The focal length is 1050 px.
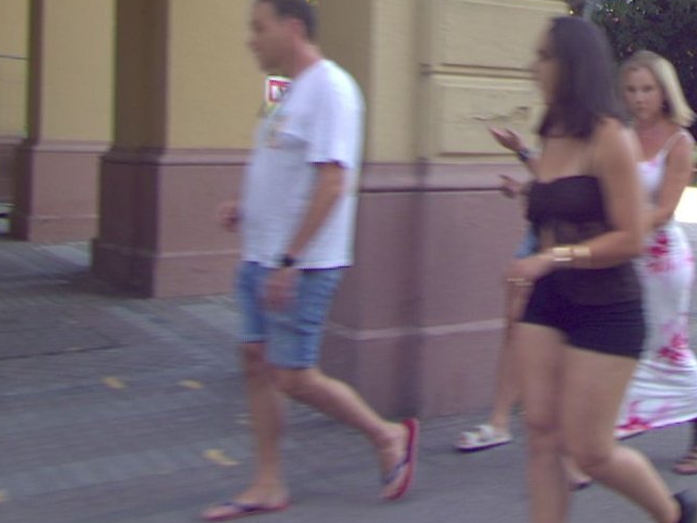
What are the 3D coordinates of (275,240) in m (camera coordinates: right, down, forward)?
(-0.24, -0.07, 3.79)

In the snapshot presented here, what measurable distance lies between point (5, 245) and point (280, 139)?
25.7 ft

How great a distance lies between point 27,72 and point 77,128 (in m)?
0.86

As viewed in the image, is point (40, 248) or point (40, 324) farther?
point (40, 248)

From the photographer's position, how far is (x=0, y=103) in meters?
14.6

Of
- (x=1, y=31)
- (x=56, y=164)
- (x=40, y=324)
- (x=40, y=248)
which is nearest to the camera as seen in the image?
(x=40, y=324)

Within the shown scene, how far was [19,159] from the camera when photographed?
1204 centimetres

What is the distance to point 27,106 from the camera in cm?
1210

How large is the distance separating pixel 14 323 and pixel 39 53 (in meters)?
5.24

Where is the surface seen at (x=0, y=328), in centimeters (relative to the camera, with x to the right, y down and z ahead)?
(-205, 36, 706)

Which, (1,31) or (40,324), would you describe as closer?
(40,324)

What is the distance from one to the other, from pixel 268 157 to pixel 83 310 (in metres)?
4.23

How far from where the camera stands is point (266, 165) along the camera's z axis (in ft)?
12.4

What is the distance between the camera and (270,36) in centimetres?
377

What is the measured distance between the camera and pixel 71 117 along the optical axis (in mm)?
11737

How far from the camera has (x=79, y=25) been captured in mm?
11682

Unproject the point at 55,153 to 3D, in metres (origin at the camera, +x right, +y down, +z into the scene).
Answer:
(-2.94, -1.11, 11.65)

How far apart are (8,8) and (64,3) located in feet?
10.8

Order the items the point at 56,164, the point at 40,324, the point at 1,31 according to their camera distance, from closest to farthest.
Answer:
the point at 40,324 < the point at 56,164 < the point at 1,31

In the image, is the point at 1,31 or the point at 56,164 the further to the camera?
the point at 1,31

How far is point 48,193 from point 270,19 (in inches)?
329

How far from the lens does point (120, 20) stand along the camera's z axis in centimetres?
888

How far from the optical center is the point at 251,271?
3913mm
